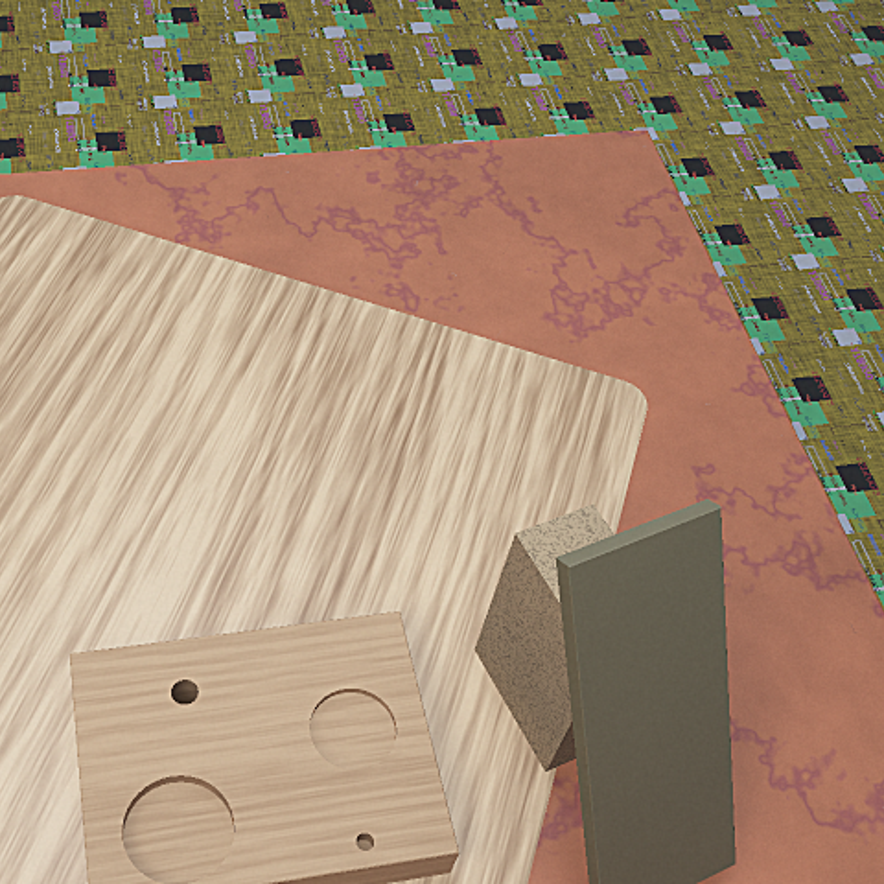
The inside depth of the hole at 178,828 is 0.7 cm.
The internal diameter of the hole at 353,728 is 4.0 cm.
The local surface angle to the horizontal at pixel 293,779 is 0°.
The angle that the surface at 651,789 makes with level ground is 58°.
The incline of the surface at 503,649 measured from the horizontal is 90°.
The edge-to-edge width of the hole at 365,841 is 0.8 cm.
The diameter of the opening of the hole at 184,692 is 1.3 cm.
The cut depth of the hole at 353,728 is 0.4 cm.
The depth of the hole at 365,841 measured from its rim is 0.8 cm.
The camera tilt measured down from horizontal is 52°.
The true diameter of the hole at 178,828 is 4.8 cm.
